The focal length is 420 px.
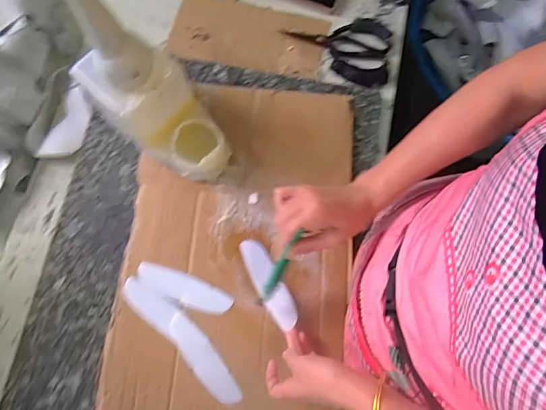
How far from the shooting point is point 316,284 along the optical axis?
58.4cm

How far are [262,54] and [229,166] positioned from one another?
23.9 cm

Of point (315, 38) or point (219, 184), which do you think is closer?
point (219, 184)

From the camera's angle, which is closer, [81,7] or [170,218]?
[81,7]

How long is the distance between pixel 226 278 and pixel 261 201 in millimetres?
123

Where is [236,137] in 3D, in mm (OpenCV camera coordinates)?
(-55, -102, 635)

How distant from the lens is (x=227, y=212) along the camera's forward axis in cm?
61.1

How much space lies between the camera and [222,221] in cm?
60.7

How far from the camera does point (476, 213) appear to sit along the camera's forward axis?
0.940 ft

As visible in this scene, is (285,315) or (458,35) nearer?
(285,315)

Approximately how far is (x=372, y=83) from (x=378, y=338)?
428 mm

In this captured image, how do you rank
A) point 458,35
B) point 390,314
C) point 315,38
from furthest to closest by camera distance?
point 458,35, point 315,38, point 390,314

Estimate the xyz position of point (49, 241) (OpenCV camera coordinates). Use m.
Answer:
(-0.326, 0.053, 0.608)

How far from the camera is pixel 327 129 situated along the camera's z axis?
0.661 meters

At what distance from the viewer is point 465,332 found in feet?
0.931

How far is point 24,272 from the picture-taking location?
0.601 meters

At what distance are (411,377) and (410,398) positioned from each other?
0.024 m

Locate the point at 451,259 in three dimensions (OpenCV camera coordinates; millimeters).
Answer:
(136, 41, 316)

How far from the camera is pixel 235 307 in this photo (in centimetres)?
57.4

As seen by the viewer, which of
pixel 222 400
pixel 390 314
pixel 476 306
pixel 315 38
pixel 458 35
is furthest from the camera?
pixel 458 35

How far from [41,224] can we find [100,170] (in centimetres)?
11.8

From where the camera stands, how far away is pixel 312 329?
58.0 centimetres

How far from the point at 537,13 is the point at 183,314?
935 mm
